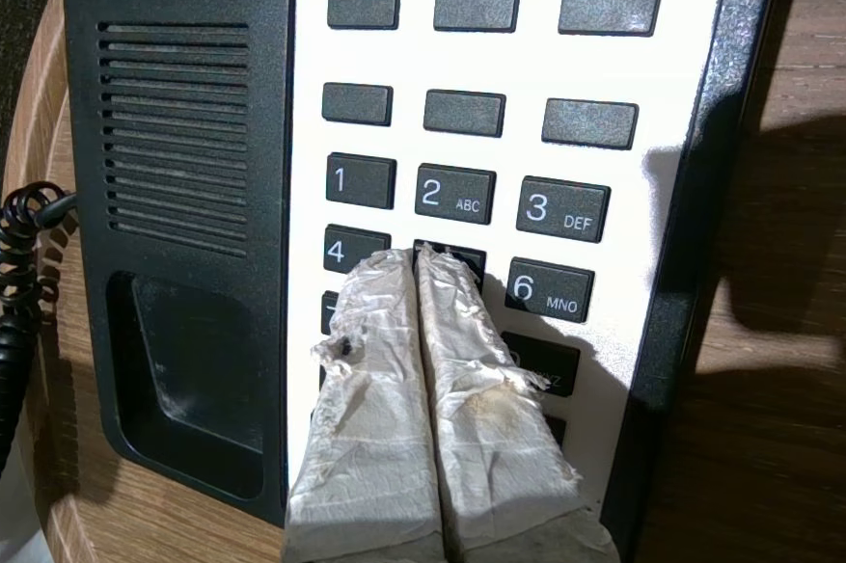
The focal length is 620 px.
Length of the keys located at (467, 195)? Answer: That's around 1.5 centimetres.
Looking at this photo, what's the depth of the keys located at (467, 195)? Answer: Approximately 11.6 centimetres.
